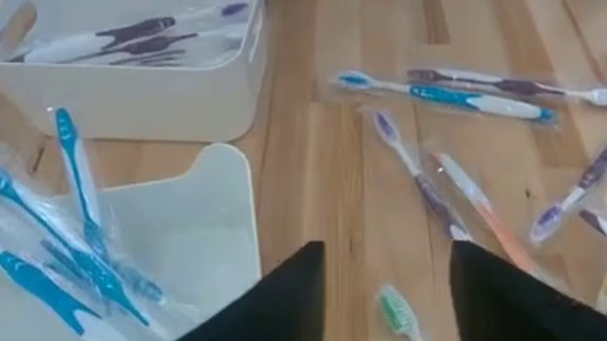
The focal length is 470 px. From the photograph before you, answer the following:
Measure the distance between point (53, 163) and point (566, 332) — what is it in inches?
15.72

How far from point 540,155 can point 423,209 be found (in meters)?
0.109

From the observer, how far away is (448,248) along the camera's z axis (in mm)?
311

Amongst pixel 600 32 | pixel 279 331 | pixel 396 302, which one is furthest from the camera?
pixel 600 32

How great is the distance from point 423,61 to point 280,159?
169 mm

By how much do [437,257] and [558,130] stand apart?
16.1cm

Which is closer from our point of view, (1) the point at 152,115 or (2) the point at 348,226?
(2) the point at 348,226

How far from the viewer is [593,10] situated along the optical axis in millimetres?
462

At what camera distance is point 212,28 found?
393 millimetres

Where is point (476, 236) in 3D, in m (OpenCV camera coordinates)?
(0.119, 0.046, 0.313)

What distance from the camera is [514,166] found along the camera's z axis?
34.9cm

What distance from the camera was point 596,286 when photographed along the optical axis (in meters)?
0.284

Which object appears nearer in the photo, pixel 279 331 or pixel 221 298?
pixel 279 331

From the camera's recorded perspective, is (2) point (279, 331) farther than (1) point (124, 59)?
No

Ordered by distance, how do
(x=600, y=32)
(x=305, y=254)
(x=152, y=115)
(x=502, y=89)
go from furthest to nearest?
1. (x=600, y=32)
2. (x=502, y=89)
3. (x=152, y=115)
4. (x=305, y=254)

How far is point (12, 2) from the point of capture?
396 millimetres

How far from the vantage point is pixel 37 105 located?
0.371 meters

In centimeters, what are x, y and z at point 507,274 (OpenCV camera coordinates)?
(3.7, 1.9, 8.2)

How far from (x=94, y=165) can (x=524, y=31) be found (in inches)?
16.04

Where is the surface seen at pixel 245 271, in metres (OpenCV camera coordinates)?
(-0.037, 0.066, 0.311)

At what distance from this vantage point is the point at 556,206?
322 millimetres

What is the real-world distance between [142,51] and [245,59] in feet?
0.299

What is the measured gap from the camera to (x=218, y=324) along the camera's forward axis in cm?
6.7
